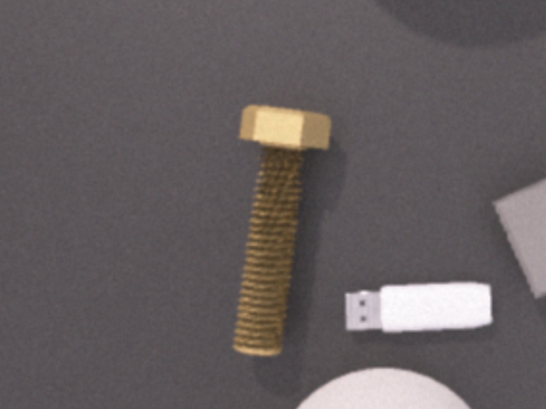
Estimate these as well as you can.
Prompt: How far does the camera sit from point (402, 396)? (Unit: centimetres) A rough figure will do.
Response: Depth: 29cm.

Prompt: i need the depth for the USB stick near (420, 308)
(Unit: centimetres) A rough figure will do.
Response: It's 31cm away.

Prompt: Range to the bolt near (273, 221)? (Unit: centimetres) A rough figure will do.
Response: 31cm from the camera.

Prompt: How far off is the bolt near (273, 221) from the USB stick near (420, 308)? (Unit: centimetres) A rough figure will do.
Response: They're about 6cm apart.

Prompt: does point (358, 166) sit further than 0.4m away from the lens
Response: No.

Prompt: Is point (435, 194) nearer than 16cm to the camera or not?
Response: No.

